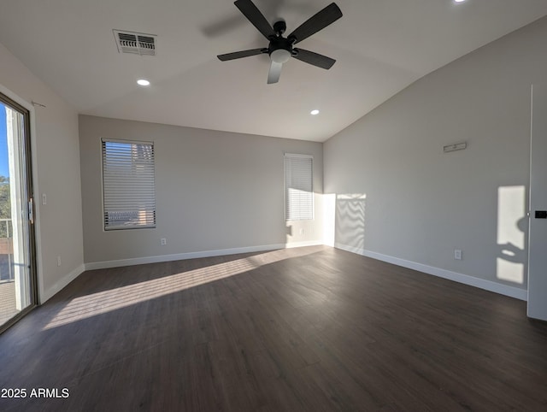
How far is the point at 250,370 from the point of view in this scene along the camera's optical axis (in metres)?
1.62

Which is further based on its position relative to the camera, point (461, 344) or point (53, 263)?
point (53, 263)

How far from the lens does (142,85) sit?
10.6ft

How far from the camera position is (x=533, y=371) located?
1576mm

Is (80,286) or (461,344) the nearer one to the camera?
(461,344)

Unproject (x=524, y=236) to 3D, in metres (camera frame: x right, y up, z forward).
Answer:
(2.88, -0.35, 2.65)

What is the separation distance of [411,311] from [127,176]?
4796 millimetres

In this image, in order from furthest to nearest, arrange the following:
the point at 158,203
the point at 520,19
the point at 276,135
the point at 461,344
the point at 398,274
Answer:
the point at 276,135 > the point at 158,203 > the point at 398,274 > the point at 520,19 > the point at 461,344

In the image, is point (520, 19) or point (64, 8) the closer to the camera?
point (64, 8)

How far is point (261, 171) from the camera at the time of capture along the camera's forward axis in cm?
529

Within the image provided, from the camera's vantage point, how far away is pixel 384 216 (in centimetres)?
436

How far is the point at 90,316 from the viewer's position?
7.94 feet

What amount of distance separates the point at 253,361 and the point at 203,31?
312 cm

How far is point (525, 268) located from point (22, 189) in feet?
18.6

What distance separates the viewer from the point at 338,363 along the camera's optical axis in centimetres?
168

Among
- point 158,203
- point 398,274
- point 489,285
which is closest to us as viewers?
point 489,285

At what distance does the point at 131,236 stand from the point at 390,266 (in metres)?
4.72

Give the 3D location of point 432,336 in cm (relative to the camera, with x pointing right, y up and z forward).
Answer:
(138, -113, 200)

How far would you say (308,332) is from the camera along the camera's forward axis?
6.84 feet

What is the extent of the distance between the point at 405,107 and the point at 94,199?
219 inches

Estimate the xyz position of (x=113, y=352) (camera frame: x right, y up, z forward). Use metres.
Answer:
(-1.27, -1.16, 1.83)

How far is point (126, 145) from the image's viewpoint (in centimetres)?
421

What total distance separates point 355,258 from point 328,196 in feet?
5.88
